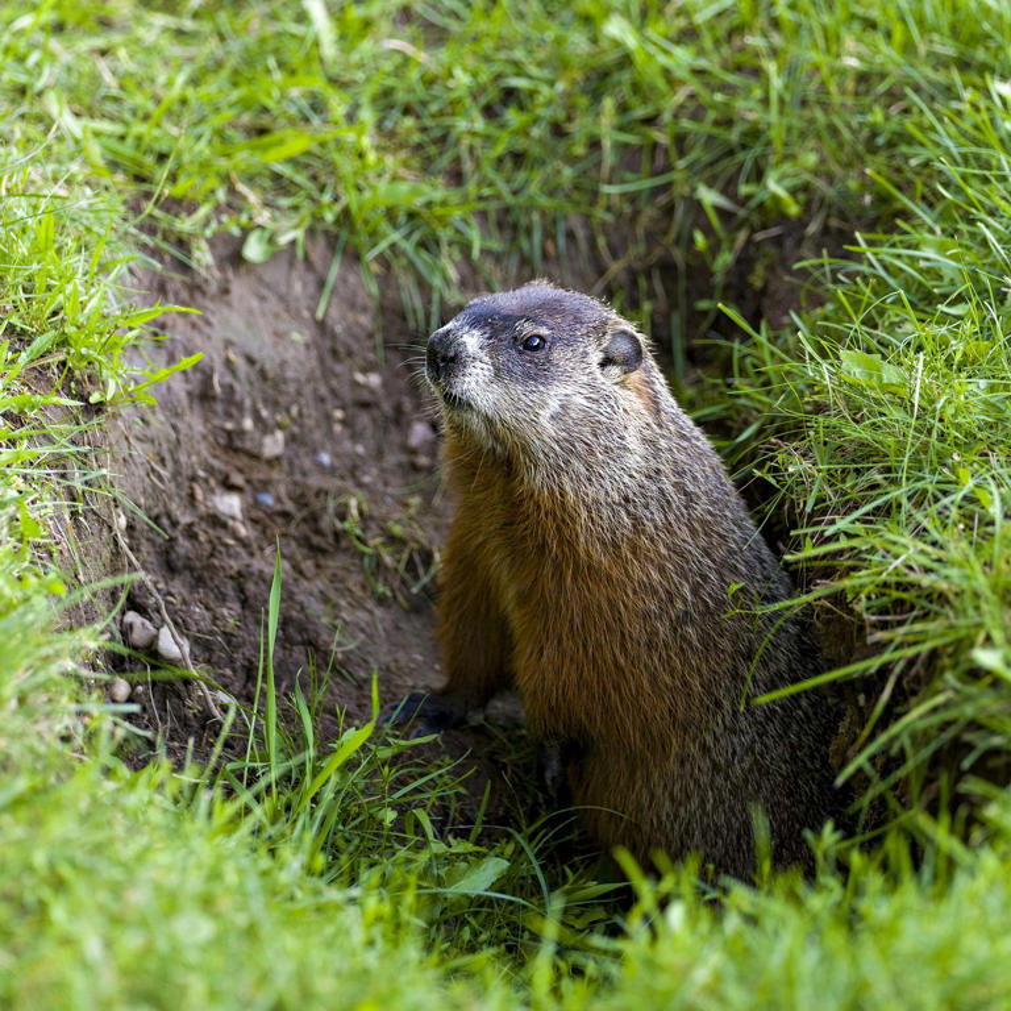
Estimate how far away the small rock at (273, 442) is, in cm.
518.8
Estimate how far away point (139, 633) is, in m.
3.969
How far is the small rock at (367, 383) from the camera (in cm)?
562.5
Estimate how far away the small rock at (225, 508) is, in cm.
485.2
